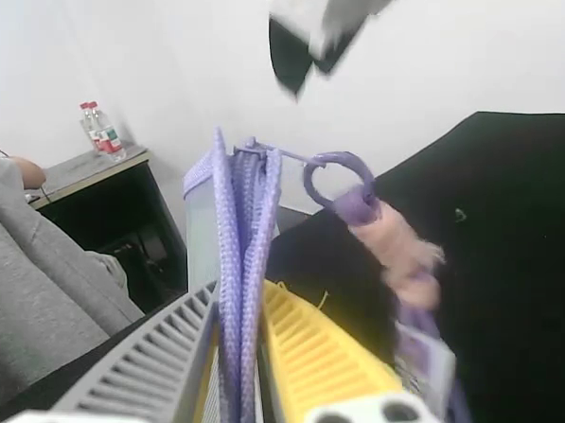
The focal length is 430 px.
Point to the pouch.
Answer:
(234,221)

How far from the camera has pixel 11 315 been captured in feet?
1.442

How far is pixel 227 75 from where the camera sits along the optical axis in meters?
1.245

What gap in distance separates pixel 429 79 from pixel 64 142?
1463 millimetres

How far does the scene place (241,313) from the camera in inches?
4.29

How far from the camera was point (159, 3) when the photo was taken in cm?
129.2

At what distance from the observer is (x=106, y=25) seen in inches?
59.77

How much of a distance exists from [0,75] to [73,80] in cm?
24.6

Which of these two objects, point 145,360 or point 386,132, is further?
point 386,132

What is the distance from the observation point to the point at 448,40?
2.344 feet

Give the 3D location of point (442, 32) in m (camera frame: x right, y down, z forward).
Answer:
(0.264, -0.296, 0.714)

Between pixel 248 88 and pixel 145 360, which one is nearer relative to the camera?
pixel 145 360

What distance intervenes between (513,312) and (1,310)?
46.8 centimetres

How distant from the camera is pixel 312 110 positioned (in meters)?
1.074

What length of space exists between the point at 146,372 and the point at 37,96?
1858 mm

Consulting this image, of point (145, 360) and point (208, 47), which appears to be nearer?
point (145, 360)

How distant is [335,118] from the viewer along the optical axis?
1027 mm

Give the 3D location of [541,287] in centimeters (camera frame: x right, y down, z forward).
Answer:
(19.2, 5.6, 32.3)
